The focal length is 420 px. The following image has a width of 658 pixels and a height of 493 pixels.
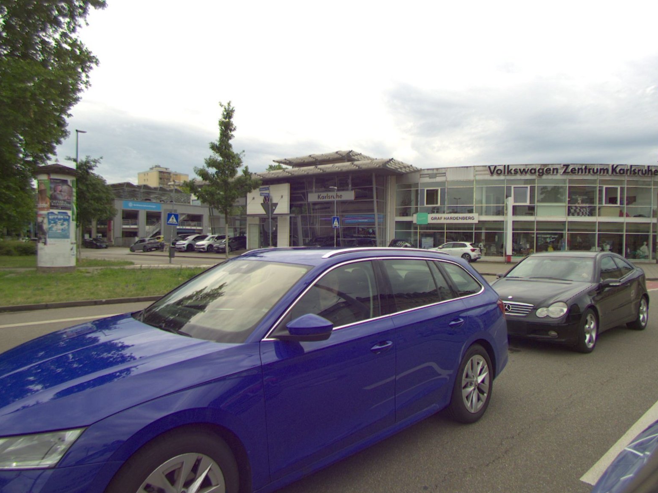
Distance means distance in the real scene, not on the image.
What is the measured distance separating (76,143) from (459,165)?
93.7 feet

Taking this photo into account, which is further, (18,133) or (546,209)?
(546,209)

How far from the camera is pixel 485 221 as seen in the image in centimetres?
3499

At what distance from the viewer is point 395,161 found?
3217 centimetres

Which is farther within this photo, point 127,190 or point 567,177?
point 127,190

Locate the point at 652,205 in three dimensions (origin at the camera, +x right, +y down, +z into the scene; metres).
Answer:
(25.32, -3.14, 35.07)

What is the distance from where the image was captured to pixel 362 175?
1582 inches

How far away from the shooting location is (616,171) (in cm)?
3295

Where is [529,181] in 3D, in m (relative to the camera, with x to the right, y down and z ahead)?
(15.78, -4.95, 34.45)

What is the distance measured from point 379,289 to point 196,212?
253 ft

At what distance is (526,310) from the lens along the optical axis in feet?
20.6

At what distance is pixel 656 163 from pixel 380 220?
20.9 metres

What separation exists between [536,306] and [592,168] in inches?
1264

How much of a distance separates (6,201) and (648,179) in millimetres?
44386

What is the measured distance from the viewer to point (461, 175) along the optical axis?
113ft

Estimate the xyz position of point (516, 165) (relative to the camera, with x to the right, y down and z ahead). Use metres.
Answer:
(14.34, -5.97, 33.39)

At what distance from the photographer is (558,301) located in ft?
20.3

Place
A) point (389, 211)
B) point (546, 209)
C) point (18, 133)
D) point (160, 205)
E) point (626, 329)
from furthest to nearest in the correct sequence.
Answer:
point (160, 205), point (389, 211), point (546, 209), point (18, 133), point (626, 329)

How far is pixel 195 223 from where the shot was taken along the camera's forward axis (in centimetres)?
7701

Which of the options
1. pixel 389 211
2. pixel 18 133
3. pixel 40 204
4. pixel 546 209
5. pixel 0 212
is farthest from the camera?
pixel 389 211

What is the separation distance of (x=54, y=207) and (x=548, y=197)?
35216 millimetres

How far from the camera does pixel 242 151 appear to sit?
16.7 m

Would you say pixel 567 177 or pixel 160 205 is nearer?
pixel 567 177
